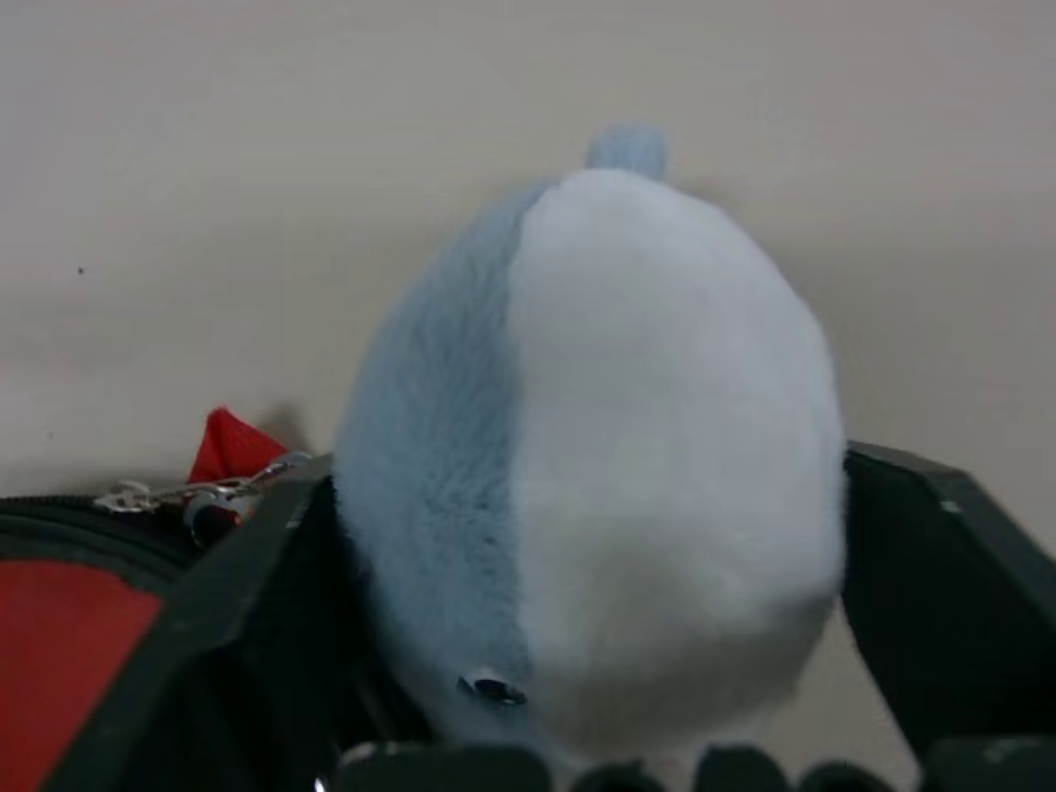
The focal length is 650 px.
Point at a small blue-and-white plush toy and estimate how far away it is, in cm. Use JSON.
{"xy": [588, 454], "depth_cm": 6.8}
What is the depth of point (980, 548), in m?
0.066
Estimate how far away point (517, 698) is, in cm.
7.2
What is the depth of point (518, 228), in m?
0.073
